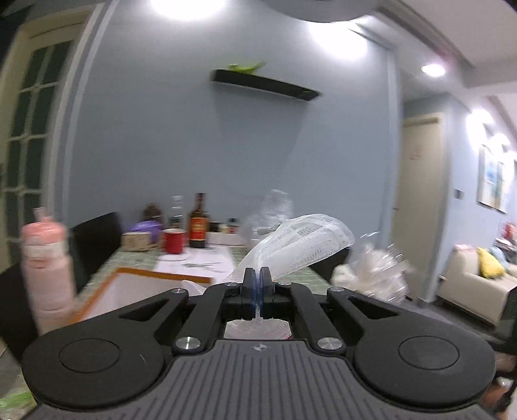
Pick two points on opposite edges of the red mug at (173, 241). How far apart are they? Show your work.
True size ≈ 8.0 cm
Opposite edges: (163, 241), (184, 241)
Size in the image = 184 - 163 = 21 px
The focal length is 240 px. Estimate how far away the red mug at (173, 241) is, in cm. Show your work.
Depth = focal length × true size / size in the image = 240 × 8.0 / 21 = 91.4 cm
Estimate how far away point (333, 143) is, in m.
1.335
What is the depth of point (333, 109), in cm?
130.2
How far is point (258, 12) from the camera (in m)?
1.061
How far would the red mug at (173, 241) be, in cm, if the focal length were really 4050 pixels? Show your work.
Depth = focal length × true size / size in the image = 4050 × 8.0 / 21 = 1542.9 cm
